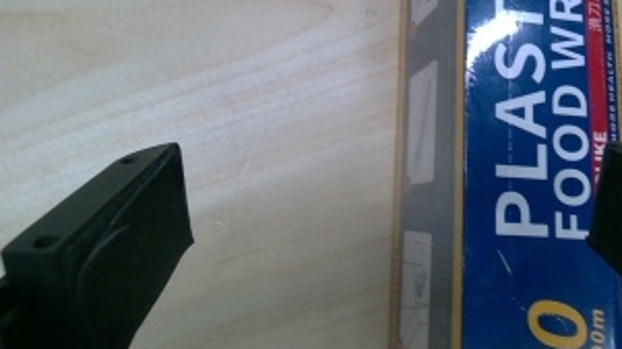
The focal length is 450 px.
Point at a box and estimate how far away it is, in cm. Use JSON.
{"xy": [513, 308], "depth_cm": 10.6}
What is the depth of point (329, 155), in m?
0.157
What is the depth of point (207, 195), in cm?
14.5
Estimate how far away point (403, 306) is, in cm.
14.2
